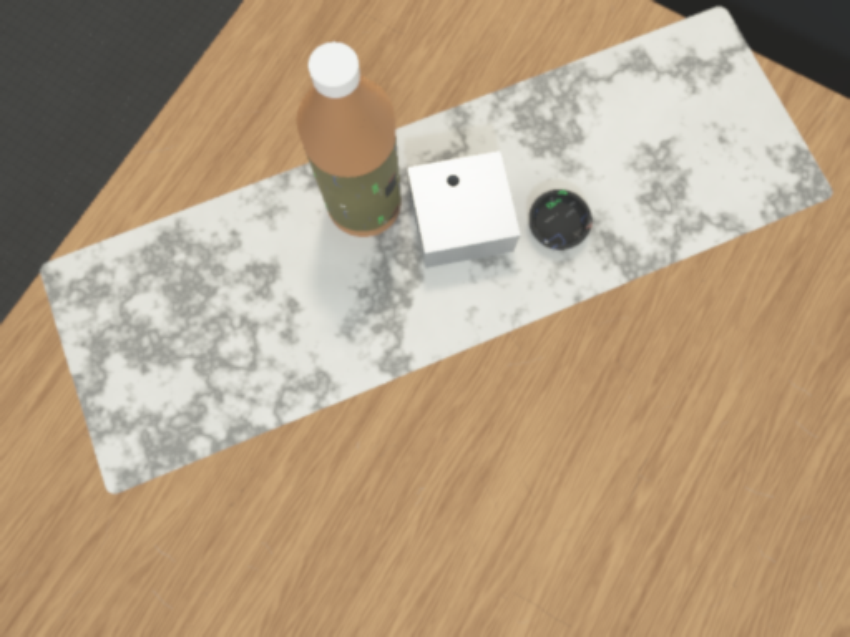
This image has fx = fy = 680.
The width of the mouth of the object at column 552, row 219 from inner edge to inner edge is 0.05 meters.
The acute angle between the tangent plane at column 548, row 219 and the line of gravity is 90 degrees.
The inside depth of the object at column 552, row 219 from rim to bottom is 0.01 meters.
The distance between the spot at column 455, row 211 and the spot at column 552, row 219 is 0.10 meters.
